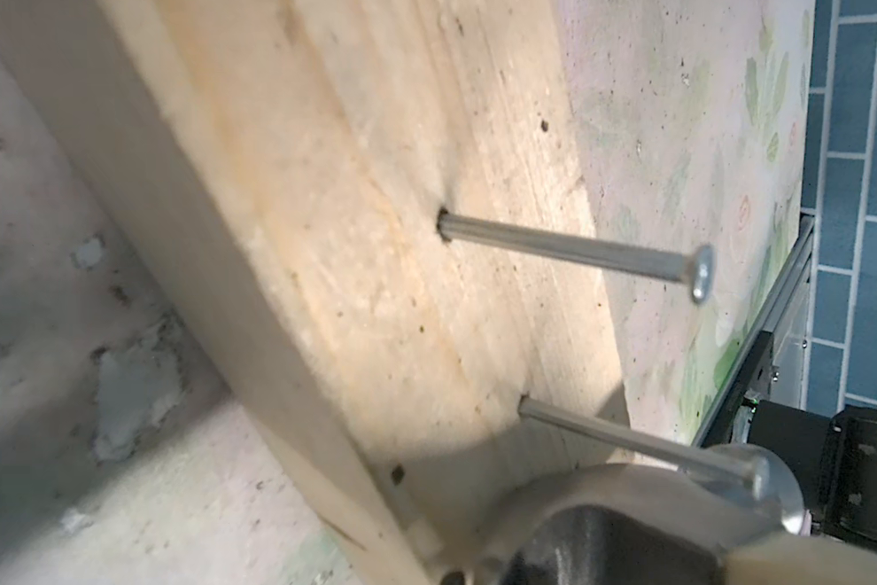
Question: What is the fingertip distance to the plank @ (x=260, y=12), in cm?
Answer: Looks like 8.4 cm.

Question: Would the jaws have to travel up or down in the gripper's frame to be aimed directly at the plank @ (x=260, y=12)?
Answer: Go up.

